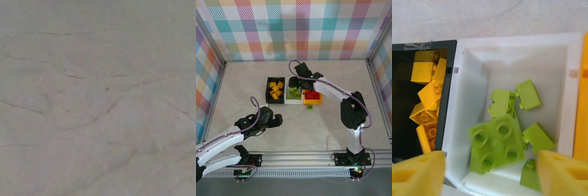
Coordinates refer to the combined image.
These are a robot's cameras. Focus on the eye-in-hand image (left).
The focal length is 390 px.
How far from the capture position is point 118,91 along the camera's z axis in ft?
0.690

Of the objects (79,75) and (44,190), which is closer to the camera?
(44,190)

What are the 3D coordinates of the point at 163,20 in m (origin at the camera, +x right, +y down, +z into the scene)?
(0.037, -0.044, 0.231)

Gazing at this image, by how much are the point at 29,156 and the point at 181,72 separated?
10.2cm

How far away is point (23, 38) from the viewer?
19.7cm

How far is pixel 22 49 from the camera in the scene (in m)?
0.195

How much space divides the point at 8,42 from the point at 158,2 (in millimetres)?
93

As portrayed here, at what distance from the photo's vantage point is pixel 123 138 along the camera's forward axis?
0.205 meters

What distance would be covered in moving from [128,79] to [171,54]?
0.107 feet

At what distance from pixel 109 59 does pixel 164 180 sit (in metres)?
0.072

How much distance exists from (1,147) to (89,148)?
0.045 metres

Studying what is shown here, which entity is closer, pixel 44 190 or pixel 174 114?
pixel 44 190

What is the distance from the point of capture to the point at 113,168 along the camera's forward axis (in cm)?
19.9

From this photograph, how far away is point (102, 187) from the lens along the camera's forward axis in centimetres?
19.5

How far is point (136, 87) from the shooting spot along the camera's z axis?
215 mm

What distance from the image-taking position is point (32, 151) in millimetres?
185

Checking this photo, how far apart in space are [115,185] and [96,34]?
8.1cm

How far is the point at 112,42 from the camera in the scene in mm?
215

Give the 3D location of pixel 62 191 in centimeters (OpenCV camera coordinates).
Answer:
(-1.8, 4.6, 18.6)

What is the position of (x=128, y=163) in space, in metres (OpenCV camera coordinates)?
(0.016, 0.035, 0.203)
